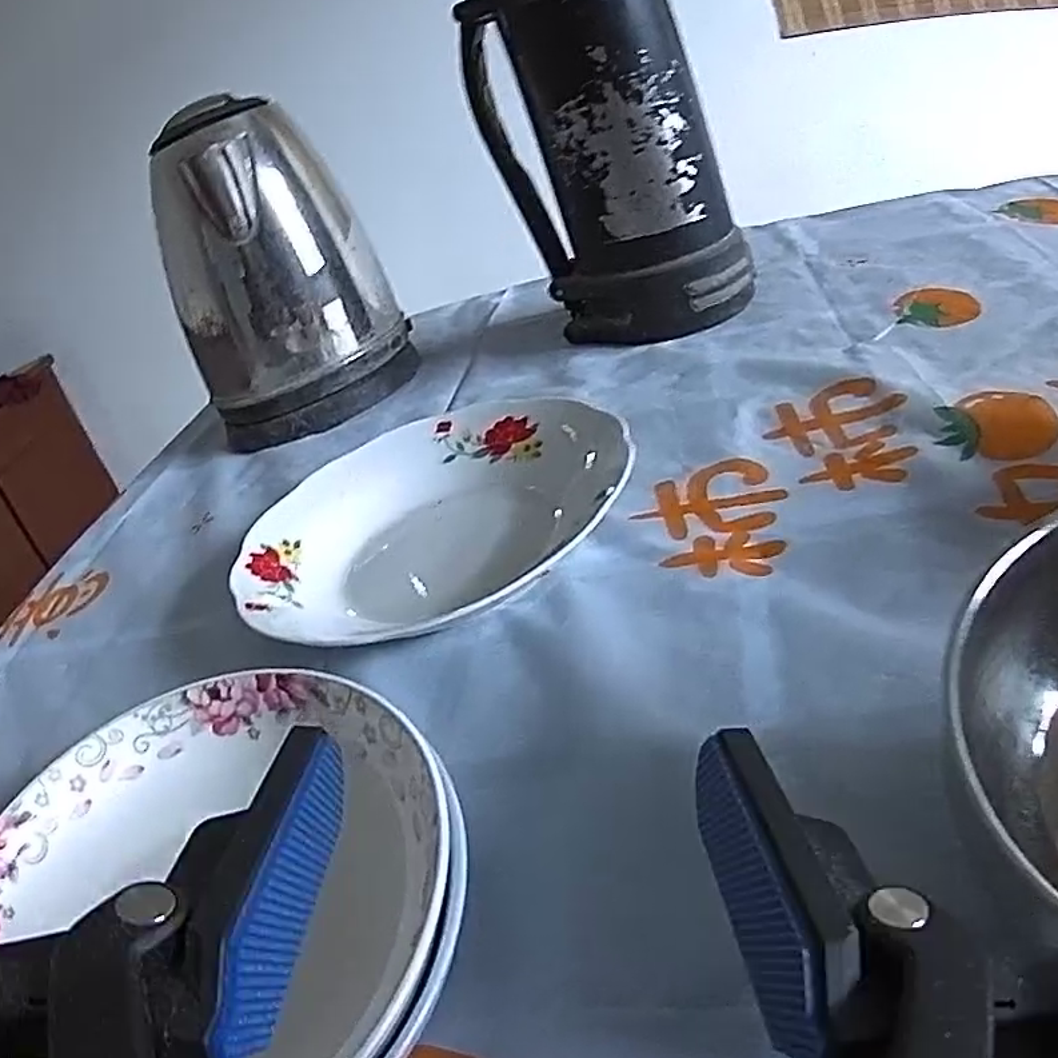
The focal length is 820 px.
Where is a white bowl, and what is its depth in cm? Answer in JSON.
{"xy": [456, 508], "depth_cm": 38.9}
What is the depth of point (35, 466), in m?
2.10
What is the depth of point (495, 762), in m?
0.24
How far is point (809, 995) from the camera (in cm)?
6.1
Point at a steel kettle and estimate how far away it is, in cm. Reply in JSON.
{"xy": [287, 310], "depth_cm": 53.5}
